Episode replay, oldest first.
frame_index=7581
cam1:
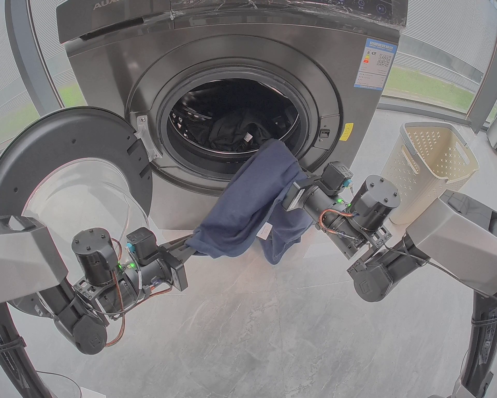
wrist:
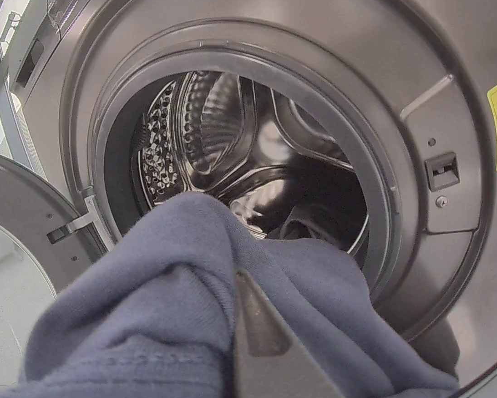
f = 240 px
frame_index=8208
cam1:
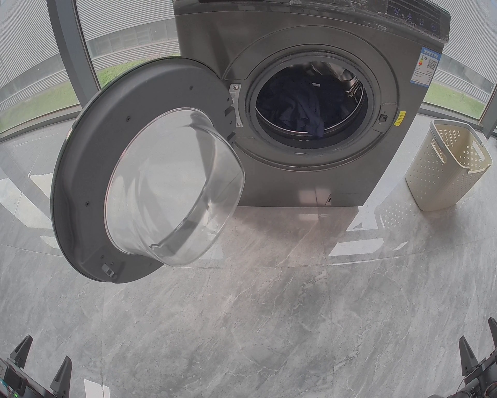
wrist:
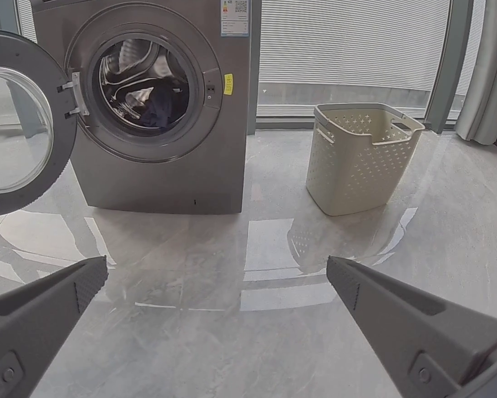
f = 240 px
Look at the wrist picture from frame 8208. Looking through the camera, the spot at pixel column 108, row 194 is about 29.7 in away.
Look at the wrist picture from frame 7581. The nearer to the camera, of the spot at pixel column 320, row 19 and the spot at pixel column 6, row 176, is the spot at pixel column 320, row 19.
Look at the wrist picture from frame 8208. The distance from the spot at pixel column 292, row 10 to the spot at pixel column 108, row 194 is 49.1 in.
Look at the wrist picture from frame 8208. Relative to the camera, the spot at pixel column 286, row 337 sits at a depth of 22.7 in.
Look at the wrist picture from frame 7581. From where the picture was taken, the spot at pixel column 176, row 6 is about 5.3 in away.
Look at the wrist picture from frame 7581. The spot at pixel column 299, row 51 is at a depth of 5.1 in.
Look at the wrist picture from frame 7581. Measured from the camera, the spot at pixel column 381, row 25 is 4.1 in away.
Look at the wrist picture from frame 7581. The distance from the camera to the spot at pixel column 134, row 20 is 5.9 in.
